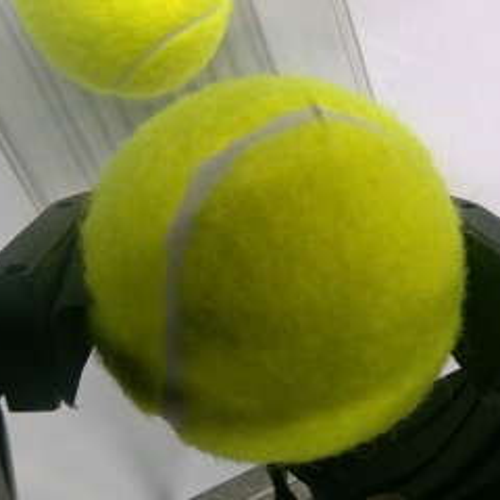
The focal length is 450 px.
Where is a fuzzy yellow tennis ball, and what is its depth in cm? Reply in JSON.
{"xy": [273, 240], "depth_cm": 5.2}
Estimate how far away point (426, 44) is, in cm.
20.6
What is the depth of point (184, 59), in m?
0.134
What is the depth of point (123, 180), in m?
0.060
